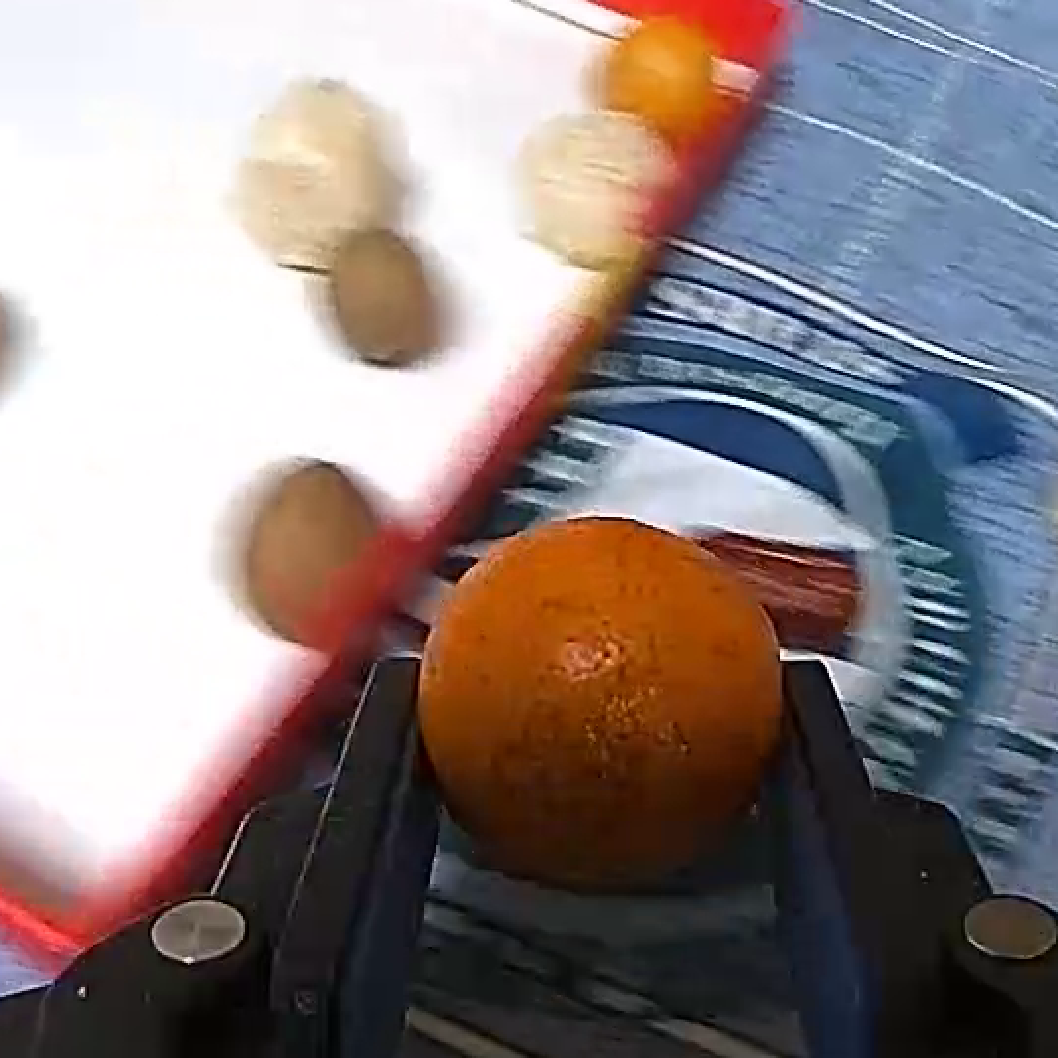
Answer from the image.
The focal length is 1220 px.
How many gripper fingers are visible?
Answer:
There are two gripper fingers.
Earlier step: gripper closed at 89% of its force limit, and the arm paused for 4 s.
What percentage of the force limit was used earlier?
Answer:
The gripper closed at 89% of its force limit.
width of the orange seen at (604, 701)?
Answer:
around 3.2 centimetres
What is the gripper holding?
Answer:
An orange.
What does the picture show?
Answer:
A black gripper holds a round fruit above a blue patterned surface, beside a white tray with a red rim that has several blurry roundish items in it.
